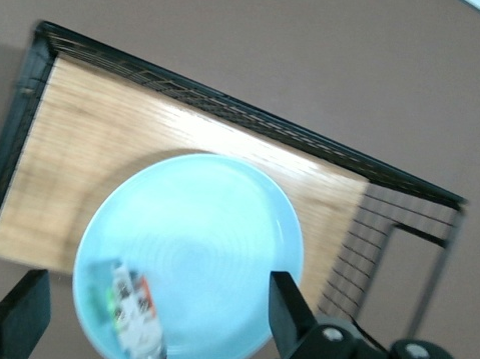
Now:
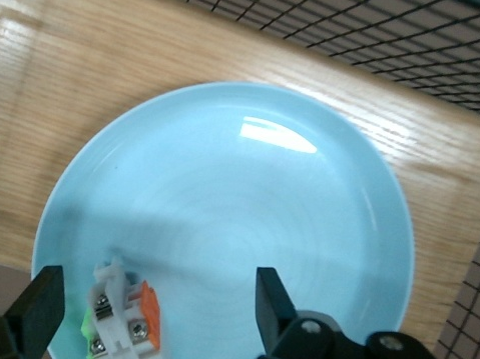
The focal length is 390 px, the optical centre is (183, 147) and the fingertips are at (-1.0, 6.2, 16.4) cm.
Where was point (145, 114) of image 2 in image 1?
[150, 172]
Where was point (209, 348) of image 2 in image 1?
[179, 317]
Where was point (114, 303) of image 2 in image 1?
[130, 288]
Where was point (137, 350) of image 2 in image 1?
[143, 317]
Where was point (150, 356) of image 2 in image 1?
[150, 321]
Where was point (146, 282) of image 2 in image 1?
[143, 275]
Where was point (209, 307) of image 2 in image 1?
[180, 291]
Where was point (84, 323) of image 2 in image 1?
[110, 301]
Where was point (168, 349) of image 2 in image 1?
[158, 317]
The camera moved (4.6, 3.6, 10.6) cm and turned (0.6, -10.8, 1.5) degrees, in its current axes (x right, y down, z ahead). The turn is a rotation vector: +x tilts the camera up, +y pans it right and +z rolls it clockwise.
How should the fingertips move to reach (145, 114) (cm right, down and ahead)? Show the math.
Same point in image 1: (150, 172)
Lens distortion: small
Without the rotation = (150, 172) rotated by (-0.6, 10.8, -1.5) degrees = (224, 176)
Shift in x = 224 - 145 = 79 px
Pixels from centre = 224 - 183 = 41 px
Depth = (focal length * move right - pixels from centre * move ahead) / shift = (390 * 4.6 - 41 * 10.6) / 79 = (1794 - 434.6) / 79 = 1359.4 / 79 = 17.2 cm
Right of the camera = (x - centre x) * depth / focal length = (145 - 183) * 17.2 / 390 = -1.7 cm
Down from the camera = (y - centre y) * depth / focal length = (114 - 147) * 17.2 / 390 = -1.5 cm
From the fingertips = (right, down, depth) - fingertips = (-1.7, -1.5, 17.2) - (-1.0, 6.2, 16.4) = (-0.7, -7.7, 0.8) cm
Between the fingers? no
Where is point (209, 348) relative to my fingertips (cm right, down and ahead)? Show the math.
Same point in image 1: (179, 317)
Lens distortion: small
Without the rotation = (179, 317) rotated by (-0.6, 10.8, -1.5) degrees = (258, 324)
Shift in x = 258 - 209 = 49 px
Pixels from centre = 258 - 183 = 75 px
Depth = (focal length * move right - pixels from centre * move ahead) / shift = (390 * 4.6 - 75 * 10.6) / 49 = (1794 - 795) / 49 = 999 / 49 = 20.4 cm
Right of the camera = (x - centre x) * depth / focal length = (209 - 183) * 20.4 / 390 = 1.4 cm
Down from the camera = (y - centre y) * depth / focal length = (348 - 147) * 20.4 / 390 = 10.5 cm
From the fingertips = (right, down, depth) - fingertips = (1.4, 10.5, 20.4) - (-1.0, 6.2, 16.4) = (2.4, 4.3, 4.0) cm
Between the fingers? no
